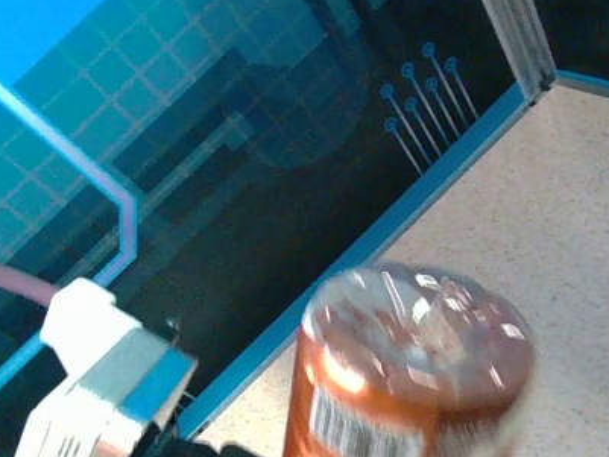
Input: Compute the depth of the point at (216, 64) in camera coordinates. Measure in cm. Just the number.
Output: 62.9
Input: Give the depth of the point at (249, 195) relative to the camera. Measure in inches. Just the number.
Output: 27.6
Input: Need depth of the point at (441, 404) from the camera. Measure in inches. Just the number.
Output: 4.8
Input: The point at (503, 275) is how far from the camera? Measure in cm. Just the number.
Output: 61.6
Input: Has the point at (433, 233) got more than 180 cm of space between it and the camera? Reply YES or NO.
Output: NO.
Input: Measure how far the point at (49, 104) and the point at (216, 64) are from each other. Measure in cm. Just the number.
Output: 16.6
